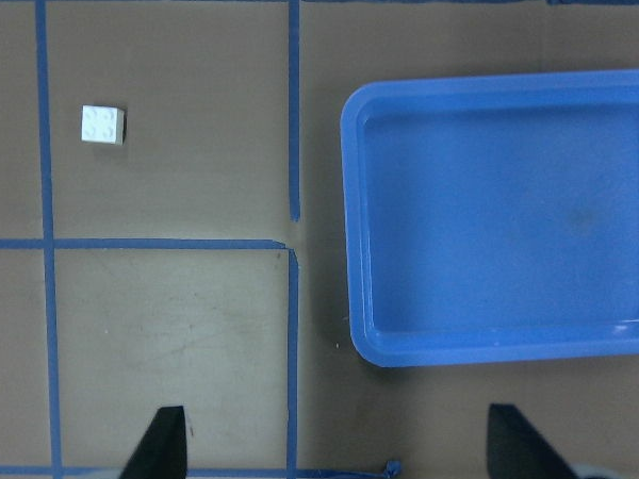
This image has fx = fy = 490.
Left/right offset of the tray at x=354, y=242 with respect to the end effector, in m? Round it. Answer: right by 0.04 m
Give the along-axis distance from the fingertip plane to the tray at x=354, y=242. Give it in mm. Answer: about 301 mm
